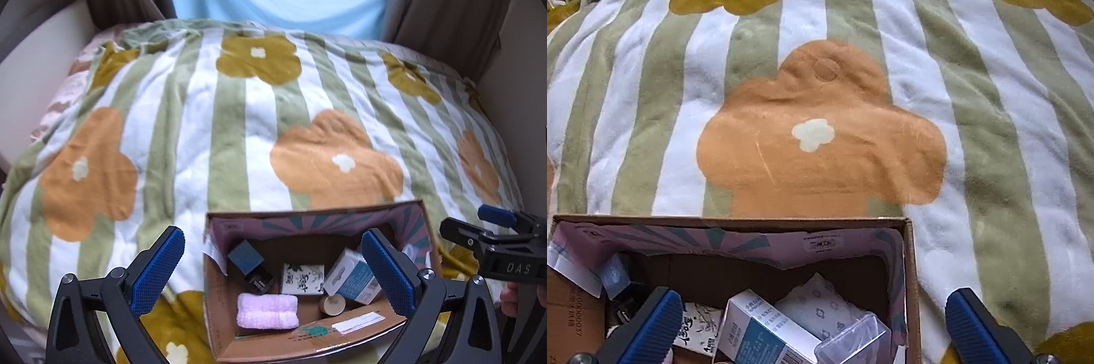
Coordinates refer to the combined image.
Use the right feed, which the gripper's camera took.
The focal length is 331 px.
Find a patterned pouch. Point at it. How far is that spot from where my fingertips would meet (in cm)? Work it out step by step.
Where the fingertips would meet: at (813, 291), depth ≈ 12.9 cm
Patterned pouch: at (827, 309), depth ≈ 25.1 cm
Forward = object depth - fingertip depth = 25.1 - 12.9 = 12.2 cm
Right of the fingertips ≈ 1.2 cm
Down from the fingertips ≈ 4.9 cm
Total distance = √(forward² + right² + down²) = √(12.2² + 1.2² + 4.9²) = 13.2 cm
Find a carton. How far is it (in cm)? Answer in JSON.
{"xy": [769, 344], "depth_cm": 23.6}
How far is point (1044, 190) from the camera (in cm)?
28.1
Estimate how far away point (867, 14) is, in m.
0.413
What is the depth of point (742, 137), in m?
0.366
